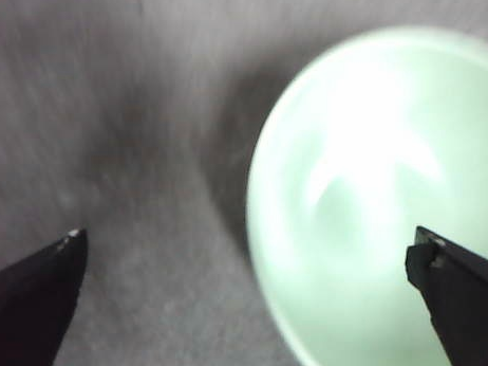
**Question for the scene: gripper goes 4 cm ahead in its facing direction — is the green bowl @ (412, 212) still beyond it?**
Yes.

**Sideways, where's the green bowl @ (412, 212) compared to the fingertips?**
Right 8.0 cm.

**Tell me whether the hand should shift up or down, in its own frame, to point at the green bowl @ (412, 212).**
Down.

